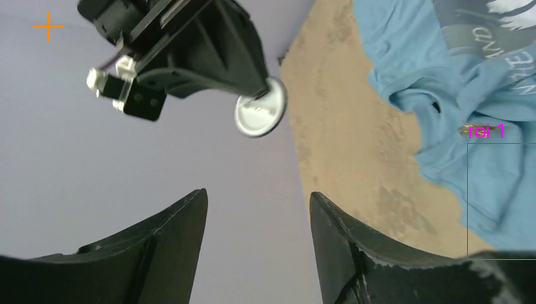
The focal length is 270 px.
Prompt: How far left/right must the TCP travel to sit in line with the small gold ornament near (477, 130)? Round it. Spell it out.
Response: right twenty-two centimetres

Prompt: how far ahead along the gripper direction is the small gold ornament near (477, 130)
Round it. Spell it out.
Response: twelve centimetres

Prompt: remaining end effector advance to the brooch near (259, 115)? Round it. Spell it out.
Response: six centimetres

